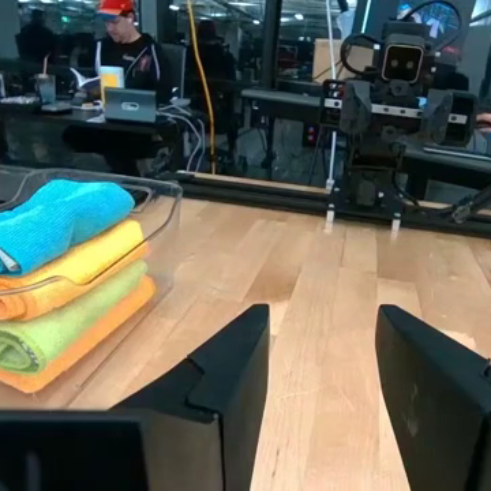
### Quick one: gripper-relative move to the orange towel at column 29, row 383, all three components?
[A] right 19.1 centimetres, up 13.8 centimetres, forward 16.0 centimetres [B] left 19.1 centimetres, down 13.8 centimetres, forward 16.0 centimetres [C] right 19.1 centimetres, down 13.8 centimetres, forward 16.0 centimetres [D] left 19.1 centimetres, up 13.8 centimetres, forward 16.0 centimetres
[B] left 19.1 centimetres, down 13.8 centimetres, forward 16.0 centimetres

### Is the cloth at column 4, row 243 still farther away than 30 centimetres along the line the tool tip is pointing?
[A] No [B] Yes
[A] No

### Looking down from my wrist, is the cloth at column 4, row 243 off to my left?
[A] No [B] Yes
[B] Yes

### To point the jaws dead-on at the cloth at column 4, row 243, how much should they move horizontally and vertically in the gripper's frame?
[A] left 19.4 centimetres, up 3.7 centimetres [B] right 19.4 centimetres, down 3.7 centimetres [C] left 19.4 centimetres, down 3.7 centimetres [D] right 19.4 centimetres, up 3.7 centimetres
[C] left 19.4 centimetres, down 3.7 centimetres

